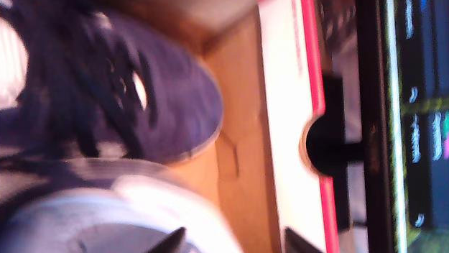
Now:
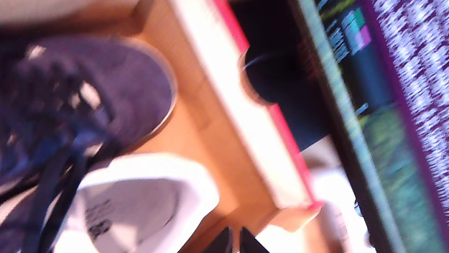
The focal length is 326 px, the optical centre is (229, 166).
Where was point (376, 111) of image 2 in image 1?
[434, 230]
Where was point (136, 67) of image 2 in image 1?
[195, 88]
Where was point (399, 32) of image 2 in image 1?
out of view
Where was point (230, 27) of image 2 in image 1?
[314, 86]
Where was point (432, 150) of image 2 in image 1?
out of view
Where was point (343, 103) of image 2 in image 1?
[399, 208]
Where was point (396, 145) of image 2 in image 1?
out of view
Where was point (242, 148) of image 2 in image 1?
[268, 216]
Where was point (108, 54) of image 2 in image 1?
[174, 62]
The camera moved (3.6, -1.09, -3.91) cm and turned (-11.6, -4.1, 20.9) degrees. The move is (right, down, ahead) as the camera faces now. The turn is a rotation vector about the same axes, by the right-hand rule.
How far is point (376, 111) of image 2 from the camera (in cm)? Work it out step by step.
Match in image 1: (434, 230)
Lens distortion: small
Without the rotation = (434, 230) rotated by (11.6, 4.1, -20.9) degrees = (467, 81)
Shift in x = 467 - 376 = 91 px
Pixels from centre = 467 - 229 = 238 px
Depth = (focal length * move right - pixels from centre * move ahead) / shift = (326 * 3.6 - 238 * (-3.91)) / 91 = (1173.6 - (-930.58)) / 91 = 2104.18 / 91 = 23.1 cm
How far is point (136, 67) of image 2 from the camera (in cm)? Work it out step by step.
Match in image 1: (195, 88)
Lens distortion: small
Without the rotation = (195, 88) rotated by (11.6, 4.1, -20.9) degrees = (177, 31)
Shift in x = 177 - 136 = 41 px
Pixels from centre = 177 - 229 = -52 px
Depth = (focal length * move right - pixels from centre * move ahead) / shift = (326 * 3.6 - (-52) * (-3.91)) / 41 = (1173.6 - 203.32) / 41 = 970.28 / 41 = 23.7 cm
